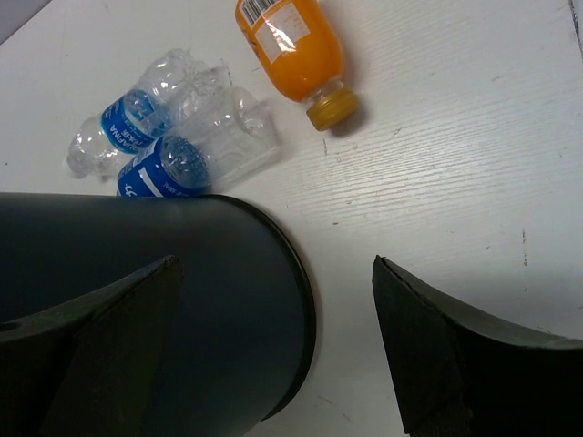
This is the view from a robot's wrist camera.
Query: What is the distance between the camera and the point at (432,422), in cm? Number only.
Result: 9.1
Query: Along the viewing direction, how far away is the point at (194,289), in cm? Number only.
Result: 21.5
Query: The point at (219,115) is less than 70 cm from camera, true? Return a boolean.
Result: True
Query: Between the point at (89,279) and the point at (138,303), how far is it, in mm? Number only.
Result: 85
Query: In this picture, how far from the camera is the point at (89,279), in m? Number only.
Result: 0.168
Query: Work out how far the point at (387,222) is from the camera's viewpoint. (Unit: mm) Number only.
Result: 295
